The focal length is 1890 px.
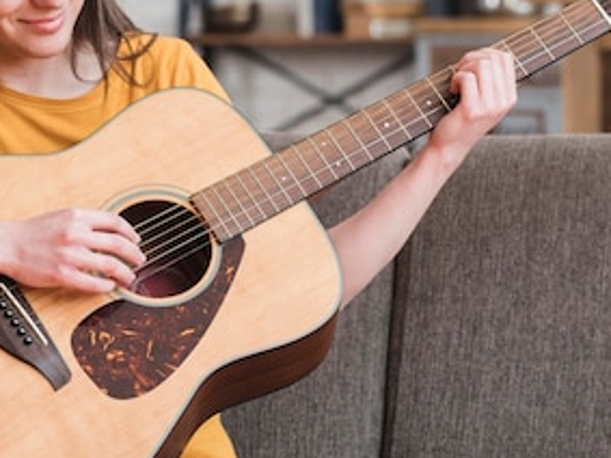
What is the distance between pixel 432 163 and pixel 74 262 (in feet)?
1.37

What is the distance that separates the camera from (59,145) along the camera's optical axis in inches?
80.8

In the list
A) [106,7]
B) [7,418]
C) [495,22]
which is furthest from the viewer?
[495,22]

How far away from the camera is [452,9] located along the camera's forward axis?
21.7ft

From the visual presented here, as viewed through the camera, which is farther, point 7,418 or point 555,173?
point 555,173

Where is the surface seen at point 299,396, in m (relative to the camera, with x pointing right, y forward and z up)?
(-0.01, 2.23, -0.20)

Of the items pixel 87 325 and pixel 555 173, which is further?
pixel 555 173

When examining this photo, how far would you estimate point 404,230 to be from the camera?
201 cm

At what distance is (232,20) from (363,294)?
445cm

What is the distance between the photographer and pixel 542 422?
2154mm

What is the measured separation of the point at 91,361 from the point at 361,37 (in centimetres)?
470

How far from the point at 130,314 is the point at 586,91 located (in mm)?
3777

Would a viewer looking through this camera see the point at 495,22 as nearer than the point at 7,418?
No

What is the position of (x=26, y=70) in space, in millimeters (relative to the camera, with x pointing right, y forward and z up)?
(-305, 2074, 174)

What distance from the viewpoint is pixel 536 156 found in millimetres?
2247

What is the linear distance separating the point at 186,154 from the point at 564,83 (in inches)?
148

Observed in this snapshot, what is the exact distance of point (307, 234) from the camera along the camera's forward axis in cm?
192

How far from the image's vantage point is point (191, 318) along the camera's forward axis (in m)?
1.84

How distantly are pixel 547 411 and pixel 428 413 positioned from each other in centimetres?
14

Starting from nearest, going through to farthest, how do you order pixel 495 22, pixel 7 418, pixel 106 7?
1. pixel 7 418
2. pixel 106 7
3. pixel 495 22

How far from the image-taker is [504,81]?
6.33 feet

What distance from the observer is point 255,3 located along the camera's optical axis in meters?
6.68

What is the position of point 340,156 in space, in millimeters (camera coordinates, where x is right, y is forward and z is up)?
(36, 1946, 75)
